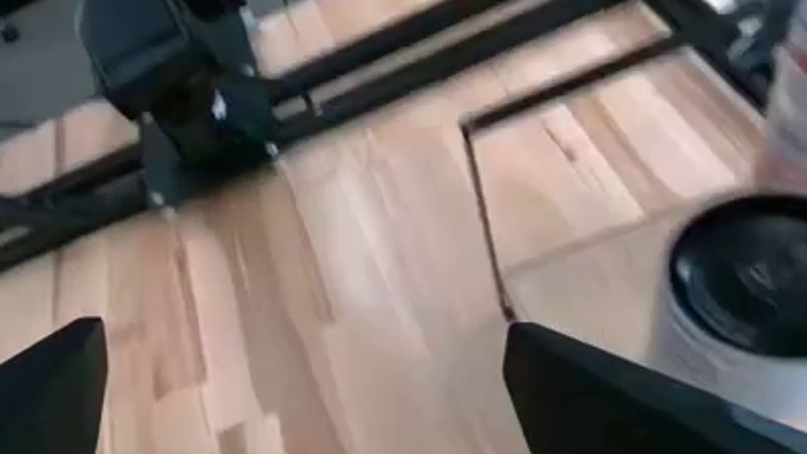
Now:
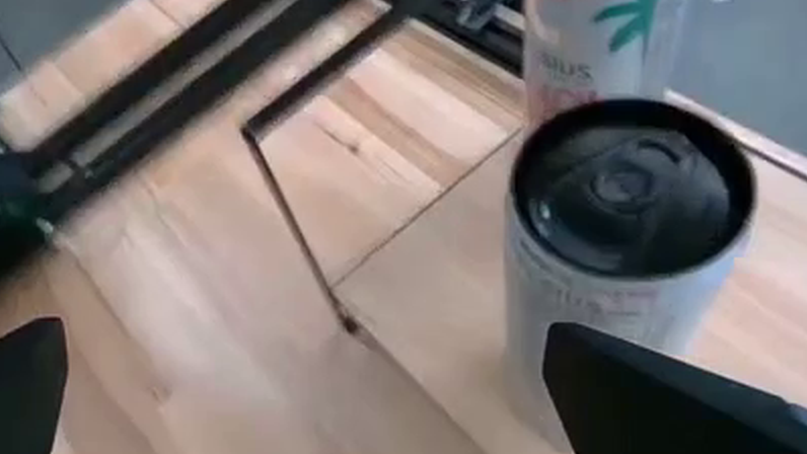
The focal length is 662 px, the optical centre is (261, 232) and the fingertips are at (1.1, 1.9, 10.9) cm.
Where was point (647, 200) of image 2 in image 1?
[793, 292]
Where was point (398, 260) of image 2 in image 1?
[573, 270]
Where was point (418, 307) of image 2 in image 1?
[579, 314]
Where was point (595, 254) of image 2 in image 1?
[732, 322]
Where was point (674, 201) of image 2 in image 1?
out of view
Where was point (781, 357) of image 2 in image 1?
out of view
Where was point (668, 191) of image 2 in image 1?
out of view
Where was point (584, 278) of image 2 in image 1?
[706, 338]
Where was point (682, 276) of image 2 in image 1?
[789, 365]
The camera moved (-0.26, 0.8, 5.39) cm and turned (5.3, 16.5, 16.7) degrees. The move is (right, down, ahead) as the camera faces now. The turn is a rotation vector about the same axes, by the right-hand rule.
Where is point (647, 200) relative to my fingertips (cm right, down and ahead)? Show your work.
In image 1: (793, 292)
Lens distortion: small
Corrected for the turn = (793, 292) rotated by (-5.3, -16.5, -16.7) degrees = (539, 232)
Disparity in x = 539 - 647 = -108 px
Pixels from centre = 539 - 261 = 278 px
Depth = (focal length × move right - pixels from centre × move ahead) / disparity = (662 × (-0.26) - 278 × 5.39) / (-108) = (-172.12 - 1498.42) / (-108) = -1670.54 / (-108) = 15.5 cm
Right of the camera = (x - centre x) × depth / focal length = (647 - 261) × 15.5 / 662 = 9.0 cm
Down from the camera = (y - centre y) × depth / focal length = (200 - 232) × 15.5 / 662 = -0.7 cm
From the fingertips = (right, down, depth) - fingertips = (9.0, -0.7, 15.5) - (1.1, 1.9, 10.9) = (7.9, -2.6, 4.6) cm
Between the fingers? no
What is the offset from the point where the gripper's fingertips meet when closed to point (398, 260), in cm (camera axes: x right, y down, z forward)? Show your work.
In image 1: (573, 270)
Lens distortion: small, but the parallax is too slight for a reliable depth
Estimated depth ≈ 34.8 cm
Right of the camera = (x - centre x) × depth / focal length = (398 - 261) × 34.8 / 662 = 7.2 cm
Down from the camera = (y - centre y) × depth / focal length = (260 - 232) × 34.8 / 662 = 1.5 cm
From the fingertips = (right, down, depth) - fingertips = (7.2, 1.5, 34.8) - (1.1, 1.9, 10.9) = (6.1, -0.4, 23.9) cm
Between the fingers? no
